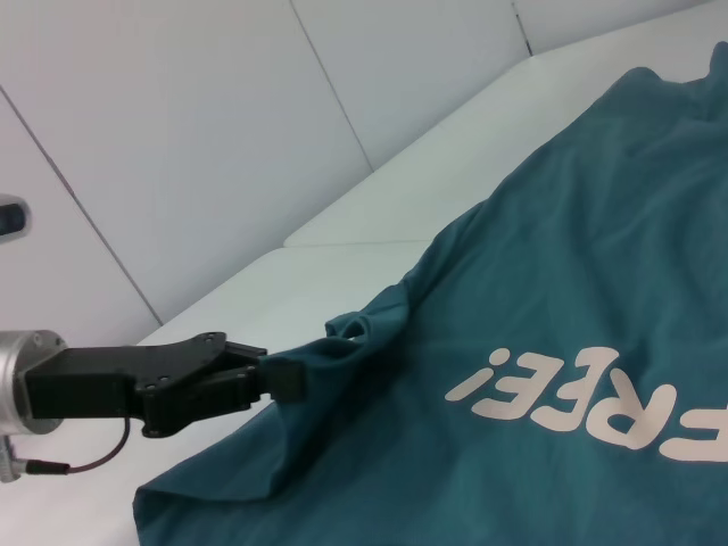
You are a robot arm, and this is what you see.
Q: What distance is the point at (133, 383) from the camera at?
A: around 37.7 centimeters
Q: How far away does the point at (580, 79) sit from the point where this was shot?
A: around 90.1 centimeters
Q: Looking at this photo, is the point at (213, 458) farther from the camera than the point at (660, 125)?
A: no
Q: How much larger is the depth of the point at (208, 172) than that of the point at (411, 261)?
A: around 25.0 centimeters
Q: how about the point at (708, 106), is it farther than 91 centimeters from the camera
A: no
